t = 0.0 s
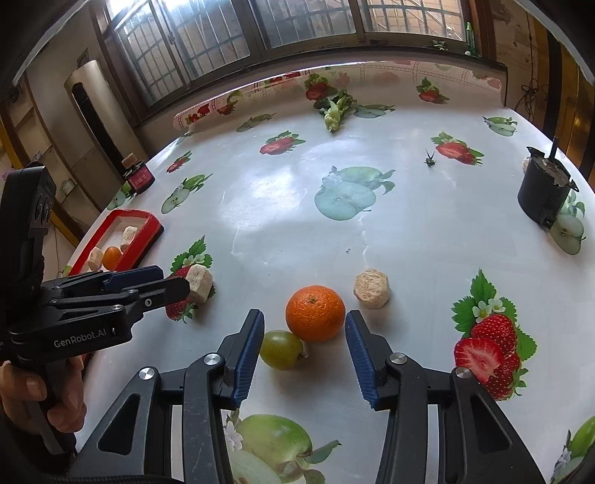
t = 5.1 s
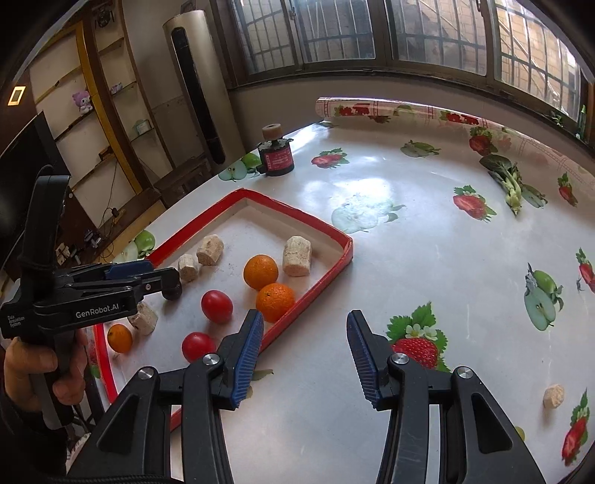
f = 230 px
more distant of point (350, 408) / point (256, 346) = point (350, 408)
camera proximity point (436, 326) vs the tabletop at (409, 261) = point (436, 326)
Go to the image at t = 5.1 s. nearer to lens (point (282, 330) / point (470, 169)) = point (282, 330)
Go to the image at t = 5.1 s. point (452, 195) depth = 285 mm
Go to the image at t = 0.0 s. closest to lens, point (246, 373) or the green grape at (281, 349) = point (246, 373)
